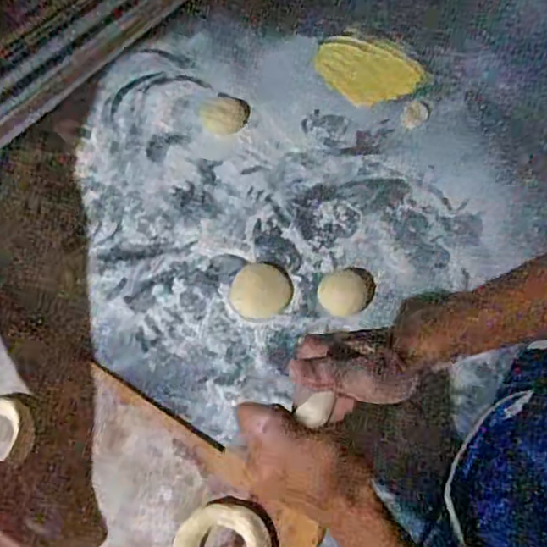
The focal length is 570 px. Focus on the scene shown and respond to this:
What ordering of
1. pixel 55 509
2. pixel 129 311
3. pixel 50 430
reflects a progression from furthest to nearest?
pixel 129 311 > pixel 50 430 > pixel 55 509

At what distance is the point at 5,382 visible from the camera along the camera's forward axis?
1.807ft

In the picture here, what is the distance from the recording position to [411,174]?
26.49 inches

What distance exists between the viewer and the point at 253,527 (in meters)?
0.477

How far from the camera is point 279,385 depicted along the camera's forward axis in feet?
1.829

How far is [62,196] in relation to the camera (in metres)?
0.662

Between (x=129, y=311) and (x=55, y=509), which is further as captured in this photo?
(x=129, y=311)

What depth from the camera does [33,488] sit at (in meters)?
0.472

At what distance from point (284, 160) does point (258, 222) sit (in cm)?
9.5

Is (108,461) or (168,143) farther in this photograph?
(168,143)

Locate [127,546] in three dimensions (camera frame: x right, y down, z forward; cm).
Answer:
(-12.3, 23.1, 48.0)

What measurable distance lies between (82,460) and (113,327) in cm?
13.4

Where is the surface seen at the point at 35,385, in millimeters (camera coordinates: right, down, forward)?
(-230, 108, 550)

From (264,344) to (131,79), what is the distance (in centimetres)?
41.6

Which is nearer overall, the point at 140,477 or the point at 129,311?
the point at 140,477

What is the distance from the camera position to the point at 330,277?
24.04 inches

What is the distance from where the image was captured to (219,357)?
570 millimetres

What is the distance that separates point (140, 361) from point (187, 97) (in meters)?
0.364

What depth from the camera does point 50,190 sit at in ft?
2.187

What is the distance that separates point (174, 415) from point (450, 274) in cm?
31.9

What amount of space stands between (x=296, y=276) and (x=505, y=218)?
242 millimetres

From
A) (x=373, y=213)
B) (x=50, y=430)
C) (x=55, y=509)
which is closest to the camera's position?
(x=55, y=509)

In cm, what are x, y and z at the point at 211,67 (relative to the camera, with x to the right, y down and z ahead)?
(-8.3, -27.4, 75.7)
